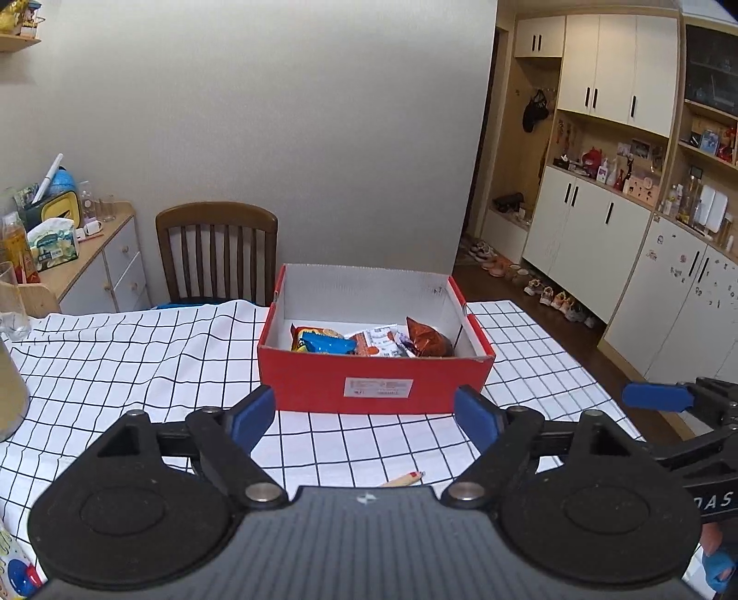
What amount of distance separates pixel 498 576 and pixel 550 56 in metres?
3.054

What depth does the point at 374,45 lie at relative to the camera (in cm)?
92.3

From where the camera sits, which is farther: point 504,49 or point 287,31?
point 504,49

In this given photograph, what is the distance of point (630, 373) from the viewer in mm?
1666

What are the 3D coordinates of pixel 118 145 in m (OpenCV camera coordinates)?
(-0.832, -0.548, 0.848)

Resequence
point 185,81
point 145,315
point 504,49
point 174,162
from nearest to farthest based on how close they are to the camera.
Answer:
point 145,315 < point 185,81 < point 174,162 < point 504,49

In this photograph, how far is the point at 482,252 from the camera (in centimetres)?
290.6

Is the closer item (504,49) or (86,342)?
(86,342)

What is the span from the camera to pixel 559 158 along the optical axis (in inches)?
86.21

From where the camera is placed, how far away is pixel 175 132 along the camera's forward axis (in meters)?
0.903

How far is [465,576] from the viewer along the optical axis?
0.038 metres

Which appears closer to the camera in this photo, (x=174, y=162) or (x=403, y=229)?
(x=174, y=162)

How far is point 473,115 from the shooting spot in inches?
45.19

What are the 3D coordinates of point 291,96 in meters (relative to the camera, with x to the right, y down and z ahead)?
(-0.241, -0.691, 0.961)

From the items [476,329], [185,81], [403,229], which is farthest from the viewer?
[403,229]

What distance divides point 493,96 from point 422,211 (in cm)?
220.3

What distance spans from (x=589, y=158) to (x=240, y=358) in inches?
109.15

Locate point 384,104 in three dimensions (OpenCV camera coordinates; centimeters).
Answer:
(7.0, -71.0, 105.6)

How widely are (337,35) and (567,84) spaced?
1.948m

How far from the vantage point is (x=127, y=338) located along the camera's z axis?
48.8 centimetres

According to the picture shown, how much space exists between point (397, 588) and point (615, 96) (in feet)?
8.364

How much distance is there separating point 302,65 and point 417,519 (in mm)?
1209

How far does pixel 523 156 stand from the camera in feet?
9.170
